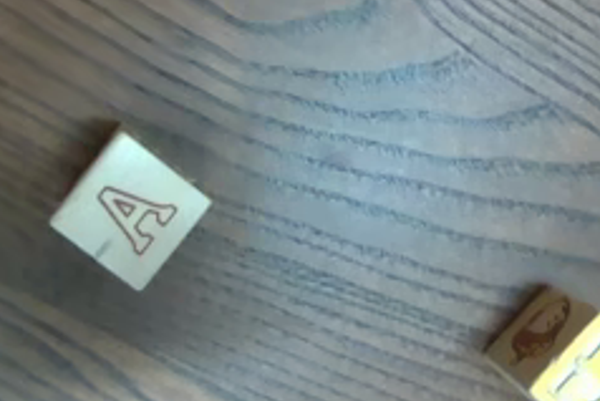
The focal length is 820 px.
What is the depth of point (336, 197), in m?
0.240
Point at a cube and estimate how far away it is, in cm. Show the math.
Position in the image: (129, 210)
Endpoints: (81, 172), (178, 249)
Apparent size = √((178 - 81)² + (249 - 172)²) = 124 px
Physical size ≈ 3.1 cm
Distance from the camera = focal length · physical size / apparent size = 820 · 3.1 / 124 = 20.5 cm
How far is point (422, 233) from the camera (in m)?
0.244
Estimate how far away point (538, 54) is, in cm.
23.6
